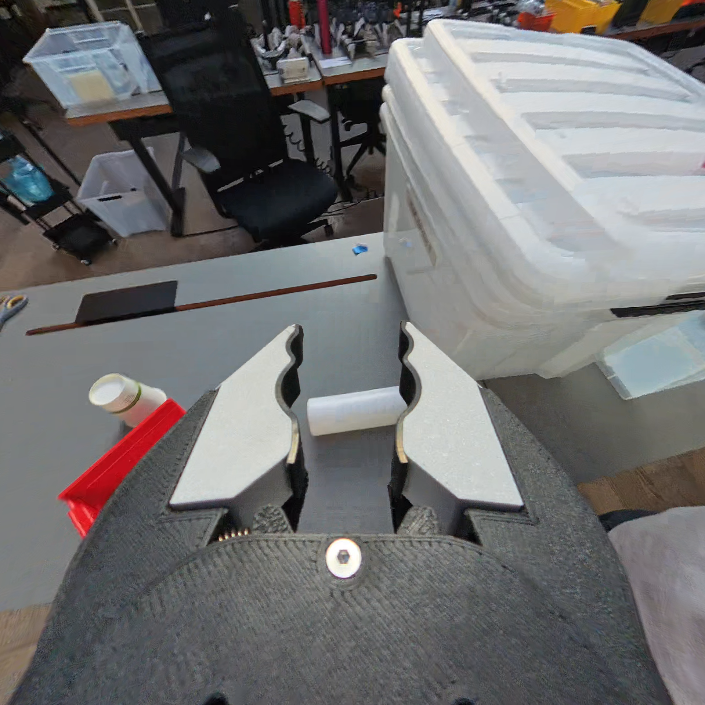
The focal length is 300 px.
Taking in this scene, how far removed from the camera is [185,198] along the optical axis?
2.29 meters

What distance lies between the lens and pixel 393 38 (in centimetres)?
162.1

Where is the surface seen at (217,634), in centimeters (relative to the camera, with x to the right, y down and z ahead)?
(-1.9, 4.0, 4.2)

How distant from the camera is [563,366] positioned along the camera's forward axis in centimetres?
58.5

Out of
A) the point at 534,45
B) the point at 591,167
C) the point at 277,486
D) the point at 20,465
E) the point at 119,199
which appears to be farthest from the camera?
the point at 119,199

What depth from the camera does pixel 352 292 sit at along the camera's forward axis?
0.77m

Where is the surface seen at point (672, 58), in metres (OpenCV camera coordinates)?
(3.028, -2.784, 2.802)

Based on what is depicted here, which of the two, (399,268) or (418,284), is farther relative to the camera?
(399,268)

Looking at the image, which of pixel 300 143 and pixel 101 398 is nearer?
pixel 101 398

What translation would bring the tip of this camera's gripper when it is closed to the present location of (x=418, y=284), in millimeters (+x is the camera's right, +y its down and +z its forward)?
(127, -115, 410)

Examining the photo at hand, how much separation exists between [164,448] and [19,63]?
6.79 metres

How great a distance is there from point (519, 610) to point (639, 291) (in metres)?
0.32

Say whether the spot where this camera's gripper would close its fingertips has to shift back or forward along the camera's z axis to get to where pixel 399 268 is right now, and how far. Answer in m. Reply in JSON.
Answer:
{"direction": "forward", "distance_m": 0.544}

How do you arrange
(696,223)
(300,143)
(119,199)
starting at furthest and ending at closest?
(300,143) > (119,199) > (696,223)

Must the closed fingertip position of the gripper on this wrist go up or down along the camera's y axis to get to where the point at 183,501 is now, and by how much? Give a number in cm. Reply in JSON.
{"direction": "down", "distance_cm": 4.6}

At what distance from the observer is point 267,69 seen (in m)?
1.53

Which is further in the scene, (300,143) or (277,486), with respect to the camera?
(300,143)

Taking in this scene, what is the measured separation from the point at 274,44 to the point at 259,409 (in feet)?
7.57

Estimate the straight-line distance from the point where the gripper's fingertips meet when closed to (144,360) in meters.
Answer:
0.73

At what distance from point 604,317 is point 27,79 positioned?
20.657 feet

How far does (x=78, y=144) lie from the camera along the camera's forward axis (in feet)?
9.21

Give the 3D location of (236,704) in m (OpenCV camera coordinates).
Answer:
(-0.015, 0.044, 0.037)

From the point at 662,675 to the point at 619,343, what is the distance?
1.337 feet

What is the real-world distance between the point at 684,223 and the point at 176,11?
2.63 metres

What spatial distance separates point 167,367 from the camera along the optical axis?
2.244ft

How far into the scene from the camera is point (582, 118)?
1.201 ft

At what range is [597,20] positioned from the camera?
1.52 m
